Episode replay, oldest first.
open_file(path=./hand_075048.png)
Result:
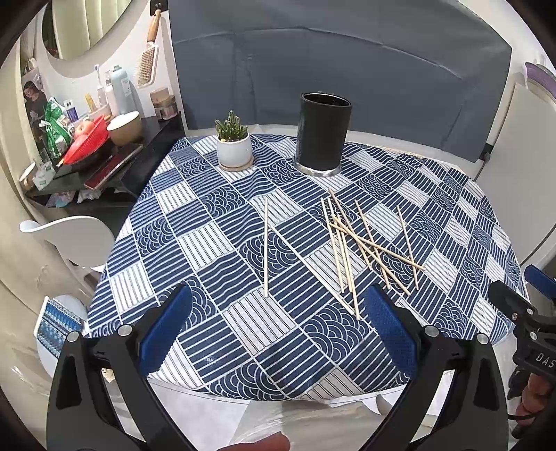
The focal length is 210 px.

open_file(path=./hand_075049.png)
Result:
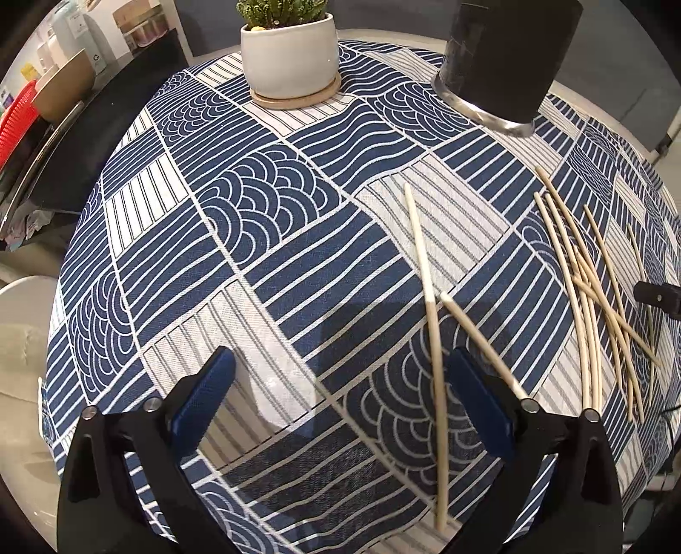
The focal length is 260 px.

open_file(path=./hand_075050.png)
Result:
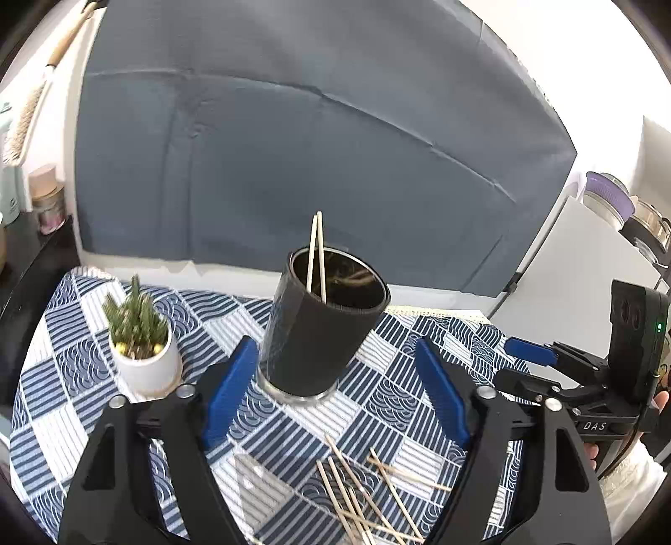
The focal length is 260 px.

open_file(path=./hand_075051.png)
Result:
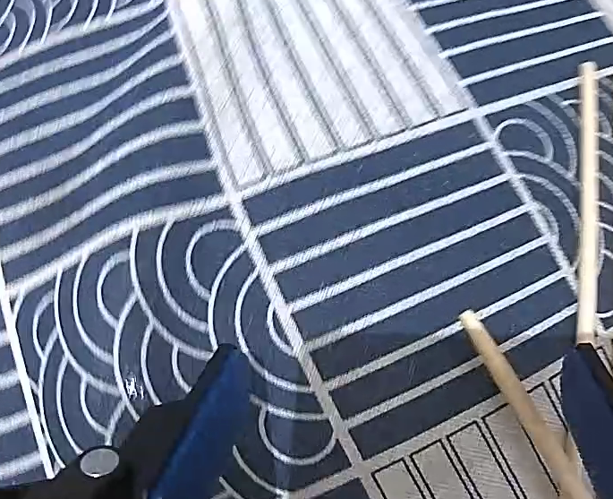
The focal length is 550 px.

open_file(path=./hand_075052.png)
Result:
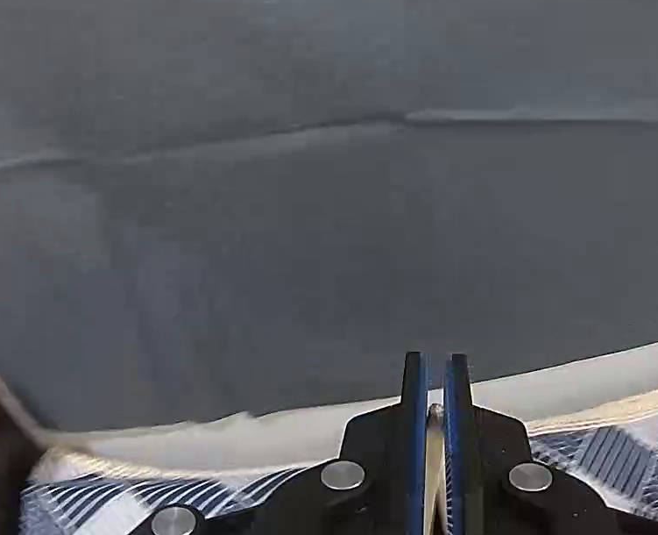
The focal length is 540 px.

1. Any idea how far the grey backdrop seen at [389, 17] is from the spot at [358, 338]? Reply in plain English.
~0.267 m
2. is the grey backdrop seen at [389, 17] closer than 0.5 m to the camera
yep
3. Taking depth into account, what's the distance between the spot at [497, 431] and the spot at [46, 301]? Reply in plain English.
Roughly 0.385 m in a straight line.
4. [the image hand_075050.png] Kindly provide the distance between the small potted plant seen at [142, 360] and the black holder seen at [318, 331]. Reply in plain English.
About 0.168 m, straight-line.
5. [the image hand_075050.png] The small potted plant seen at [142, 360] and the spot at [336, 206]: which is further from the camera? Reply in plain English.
That would be the spot at [336, 206].
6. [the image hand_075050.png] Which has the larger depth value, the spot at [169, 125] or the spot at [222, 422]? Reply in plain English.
The spot at [169, 125] is the farther one.
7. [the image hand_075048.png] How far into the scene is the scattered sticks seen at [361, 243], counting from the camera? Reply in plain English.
The depth is 0.332 m.
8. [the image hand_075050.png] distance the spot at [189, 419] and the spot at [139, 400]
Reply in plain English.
Roughly 0.234 m.
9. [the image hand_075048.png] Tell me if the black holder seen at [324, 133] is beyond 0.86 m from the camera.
nope
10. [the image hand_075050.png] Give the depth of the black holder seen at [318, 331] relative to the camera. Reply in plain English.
Around 0.218 m.
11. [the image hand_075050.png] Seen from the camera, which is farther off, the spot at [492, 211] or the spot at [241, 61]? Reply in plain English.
Probably the spot at [492, 211].
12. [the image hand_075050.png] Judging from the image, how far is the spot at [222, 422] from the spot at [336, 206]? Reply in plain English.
Approximately 0.379 m.
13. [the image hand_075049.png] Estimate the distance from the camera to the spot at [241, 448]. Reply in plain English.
The camera is 0.097 m from the spot at [241, 448].
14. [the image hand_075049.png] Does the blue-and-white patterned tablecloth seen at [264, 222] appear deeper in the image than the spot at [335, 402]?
yep
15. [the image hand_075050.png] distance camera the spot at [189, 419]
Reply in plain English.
The depth is 0.061 m.
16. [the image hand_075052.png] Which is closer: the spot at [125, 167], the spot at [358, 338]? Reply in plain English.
Looks like the spot at [125, 167].
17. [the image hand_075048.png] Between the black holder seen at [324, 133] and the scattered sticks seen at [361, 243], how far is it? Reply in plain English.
The distance is about 0.219 m.
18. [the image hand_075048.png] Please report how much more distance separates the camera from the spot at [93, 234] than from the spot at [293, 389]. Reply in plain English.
That's about 0.195 m.
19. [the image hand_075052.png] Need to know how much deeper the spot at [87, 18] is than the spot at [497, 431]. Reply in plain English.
Around 0.158 m, I think.
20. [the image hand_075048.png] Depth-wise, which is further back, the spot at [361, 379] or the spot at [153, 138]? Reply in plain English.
Looks like the spot at [153, 138].
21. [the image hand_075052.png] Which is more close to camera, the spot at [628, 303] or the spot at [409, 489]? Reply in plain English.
the spot at [409, 489]
